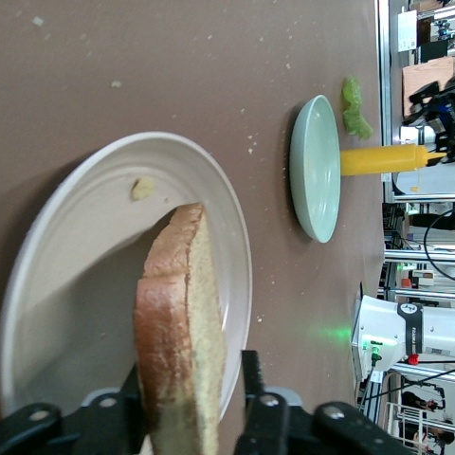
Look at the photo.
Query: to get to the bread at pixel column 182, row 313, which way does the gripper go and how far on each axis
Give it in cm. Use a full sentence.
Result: The displacement from the fingertips to the bread at pixel column 182, row 313 in the end-effector frame is 0.3cm left, 3.9cm up and 4.1cm back.
